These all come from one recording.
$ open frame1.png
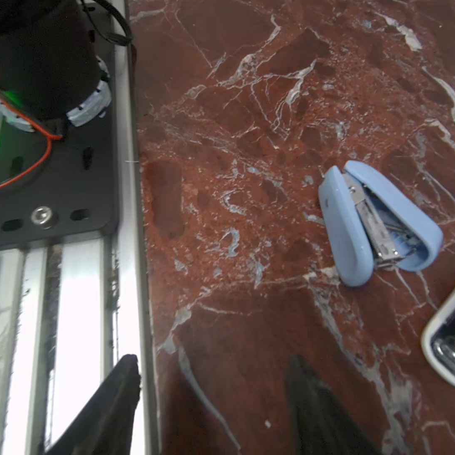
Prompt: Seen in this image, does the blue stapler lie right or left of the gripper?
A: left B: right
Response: B

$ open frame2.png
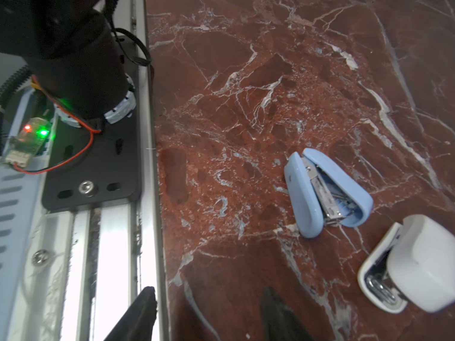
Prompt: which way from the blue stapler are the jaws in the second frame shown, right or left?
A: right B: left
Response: B

